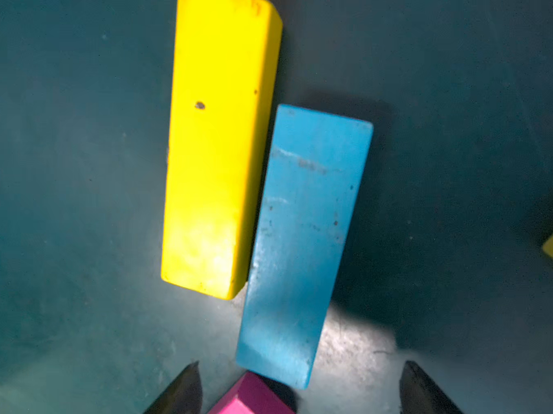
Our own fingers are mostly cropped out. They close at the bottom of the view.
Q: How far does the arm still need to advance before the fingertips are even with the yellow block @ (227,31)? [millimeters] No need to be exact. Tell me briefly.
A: The yellow block @ (227,31): 35 millimetres.
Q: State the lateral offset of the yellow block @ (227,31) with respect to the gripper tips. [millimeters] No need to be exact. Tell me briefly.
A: 20 millimetres to the left, more or less.
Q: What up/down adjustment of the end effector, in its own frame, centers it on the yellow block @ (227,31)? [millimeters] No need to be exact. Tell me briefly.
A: Target offset 102 millimetres up.
